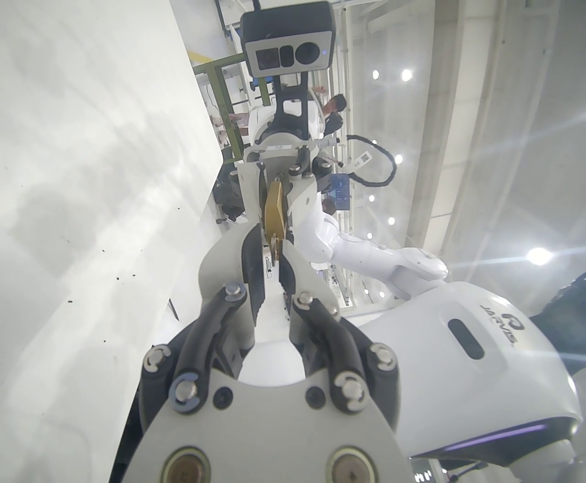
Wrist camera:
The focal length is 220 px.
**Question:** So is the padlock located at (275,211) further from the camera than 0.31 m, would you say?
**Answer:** No

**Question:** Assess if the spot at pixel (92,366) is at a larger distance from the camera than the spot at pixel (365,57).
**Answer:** No

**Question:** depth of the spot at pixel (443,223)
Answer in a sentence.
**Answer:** Judging by eye, the spot at pixel (443,223) is 4.22 m from the camera.

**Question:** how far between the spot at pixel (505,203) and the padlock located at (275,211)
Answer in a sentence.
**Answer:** The segment joining the spot at pixel (505,203) and the padlock located at (275,211) has a length of 4.39 m.

